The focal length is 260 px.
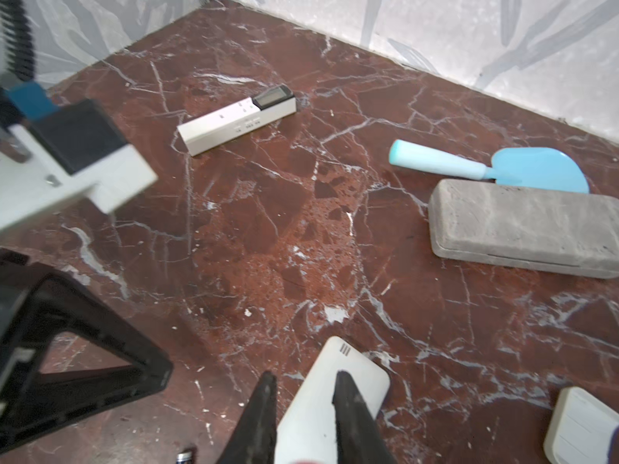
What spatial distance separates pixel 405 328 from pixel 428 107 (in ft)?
0.948

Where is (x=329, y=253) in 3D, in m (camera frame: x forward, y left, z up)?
(0.261, -0.019, -0.020)

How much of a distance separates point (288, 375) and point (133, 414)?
0.121m

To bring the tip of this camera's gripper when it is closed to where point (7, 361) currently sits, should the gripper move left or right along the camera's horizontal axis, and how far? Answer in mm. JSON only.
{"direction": "left", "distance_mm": 113}

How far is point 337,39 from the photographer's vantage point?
0.503 m

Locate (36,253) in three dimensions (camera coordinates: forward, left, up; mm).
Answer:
(262, 284, -21)

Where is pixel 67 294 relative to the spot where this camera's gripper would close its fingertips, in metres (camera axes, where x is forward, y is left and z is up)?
(0.027, 0.112, 0.023)

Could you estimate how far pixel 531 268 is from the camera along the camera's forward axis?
0.248 metres

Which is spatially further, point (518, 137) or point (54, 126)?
point (518, 137)

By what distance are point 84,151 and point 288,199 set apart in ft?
0.629

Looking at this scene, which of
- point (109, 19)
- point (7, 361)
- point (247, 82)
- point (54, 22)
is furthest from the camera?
point (109, 19)

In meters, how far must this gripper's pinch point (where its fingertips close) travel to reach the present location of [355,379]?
0.117

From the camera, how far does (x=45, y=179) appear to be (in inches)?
4.59

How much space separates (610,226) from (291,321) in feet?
0.941

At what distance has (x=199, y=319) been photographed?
230 millimetres

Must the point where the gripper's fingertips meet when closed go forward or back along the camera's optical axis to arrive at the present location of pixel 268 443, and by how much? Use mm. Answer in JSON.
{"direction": "back", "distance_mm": 23}

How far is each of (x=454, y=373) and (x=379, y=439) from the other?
0.187 metres

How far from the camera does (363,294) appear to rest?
24.1 centimetres

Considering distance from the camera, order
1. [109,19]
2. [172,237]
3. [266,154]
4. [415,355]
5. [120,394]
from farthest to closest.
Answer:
1. [109,19]
2. [266,154]
3. [172,237]
4. [415,355]
5. [120,394]

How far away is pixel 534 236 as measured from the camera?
0.753 feet

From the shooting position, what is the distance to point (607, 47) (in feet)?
1.043

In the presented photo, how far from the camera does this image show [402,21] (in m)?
0.422

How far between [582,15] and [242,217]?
44.7 cm

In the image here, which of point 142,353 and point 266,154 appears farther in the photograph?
point 266,154

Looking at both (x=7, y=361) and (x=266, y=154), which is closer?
(x=7, y=361)

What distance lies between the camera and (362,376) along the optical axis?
0.193 meters

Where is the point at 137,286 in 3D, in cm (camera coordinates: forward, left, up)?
(24.5, 16.5, -4.9)
